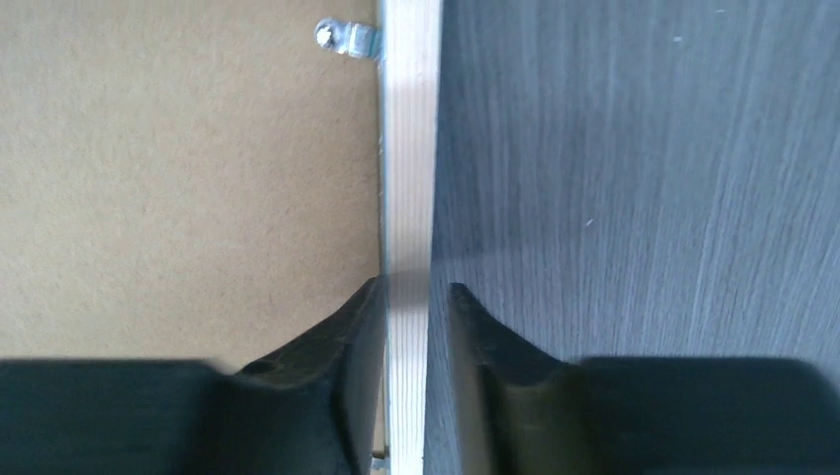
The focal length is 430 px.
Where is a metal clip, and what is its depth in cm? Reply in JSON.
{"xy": [351, 39], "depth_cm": 12.4}
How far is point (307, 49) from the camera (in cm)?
12.8
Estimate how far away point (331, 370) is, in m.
0.07
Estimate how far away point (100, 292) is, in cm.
15.4
